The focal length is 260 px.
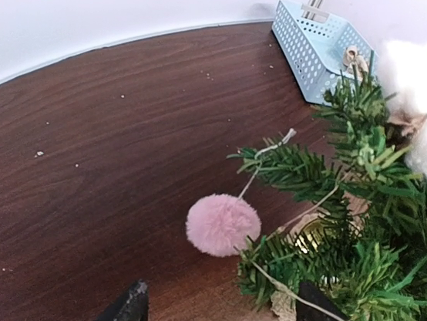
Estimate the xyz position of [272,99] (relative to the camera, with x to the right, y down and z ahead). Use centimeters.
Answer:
(9.6, -10.0, 40.8)

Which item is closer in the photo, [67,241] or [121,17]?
[67,241]

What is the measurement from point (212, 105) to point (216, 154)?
0.280ft

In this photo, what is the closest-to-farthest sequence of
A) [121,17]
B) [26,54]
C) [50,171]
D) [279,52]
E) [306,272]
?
1. [306,272]
2. [50,171]
3. [26,54]
4. [121,17]
5. [279,52]

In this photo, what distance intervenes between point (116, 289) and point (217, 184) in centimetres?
15.9

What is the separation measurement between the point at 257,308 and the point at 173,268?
0.09 m

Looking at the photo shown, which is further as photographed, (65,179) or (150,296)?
(65,179)

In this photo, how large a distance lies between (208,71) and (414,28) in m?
0.57

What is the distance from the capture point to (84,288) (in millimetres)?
204

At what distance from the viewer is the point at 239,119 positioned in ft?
1.20

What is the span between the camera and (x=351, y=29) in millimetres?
530

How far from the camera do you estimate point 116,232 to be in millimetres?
242

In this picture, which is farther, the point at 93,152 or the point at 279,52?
the point at 279,52

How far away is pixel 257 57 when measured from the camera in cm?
47.1

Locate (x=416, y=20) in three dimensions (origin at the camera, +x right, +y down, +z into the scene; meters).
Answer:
(0.523, -0.363, 0.459)

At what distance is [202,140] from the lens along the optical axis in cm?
33.0

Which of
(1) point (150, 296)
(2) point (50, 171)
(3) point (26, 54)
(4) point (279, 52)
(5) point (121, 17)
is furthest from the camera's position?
(4) point (279, 52)

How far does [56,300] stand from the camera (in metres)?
0.19

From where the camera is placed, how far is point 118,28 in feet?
1.38

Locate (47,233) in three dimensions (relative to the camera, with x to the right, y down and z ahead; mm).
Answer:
(-171, 74, 223)

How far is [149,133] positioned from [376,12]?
689mm

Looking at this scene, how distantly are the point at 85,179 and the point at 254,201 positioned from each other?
0.19 metres

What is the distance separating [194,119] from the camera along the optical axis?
347 millimetres
